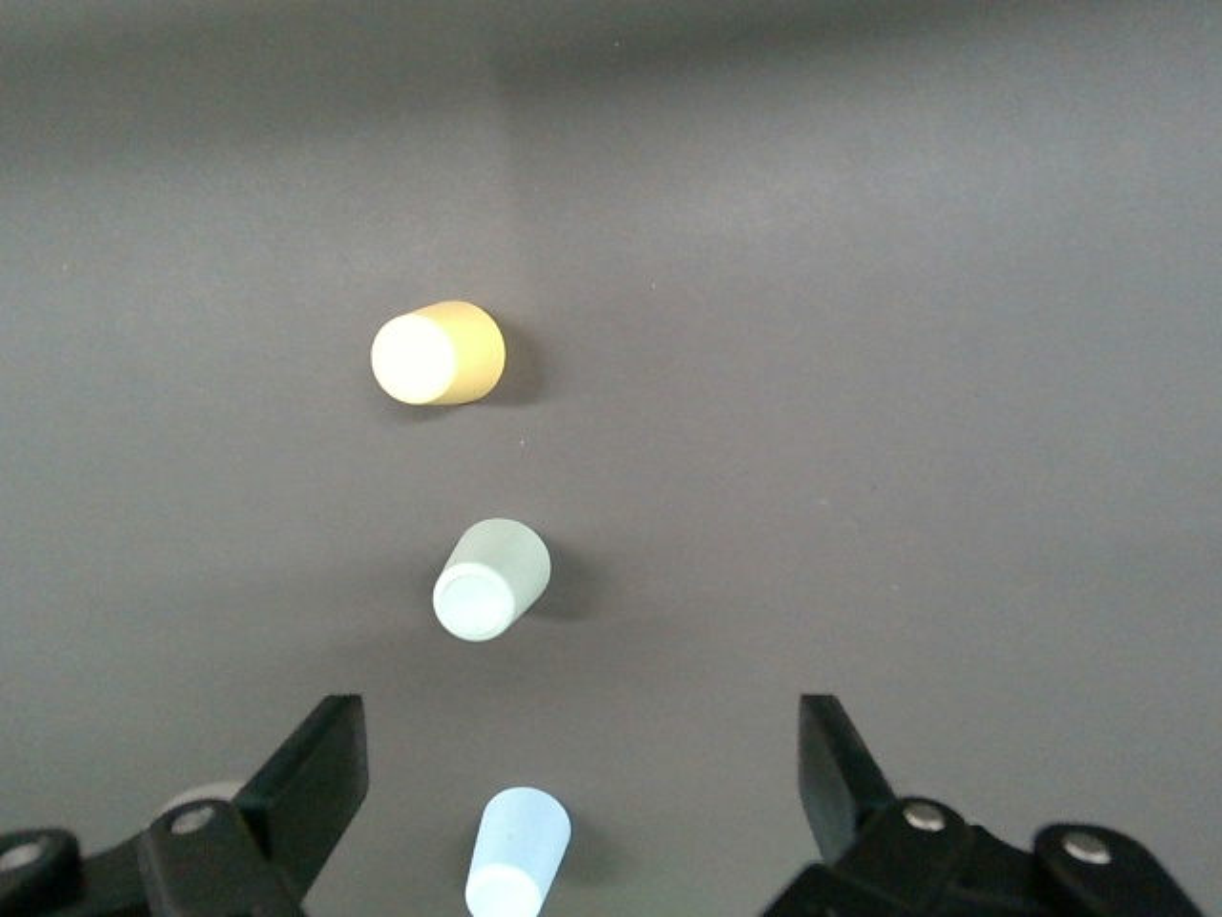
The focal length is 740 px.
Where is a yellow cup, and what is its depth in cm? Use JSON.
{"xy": [440, 354], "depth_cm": 46.6}
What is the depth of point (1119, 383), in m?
0.516
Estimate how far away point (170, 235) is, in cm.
55.2
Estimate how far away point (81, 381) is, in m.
0.581
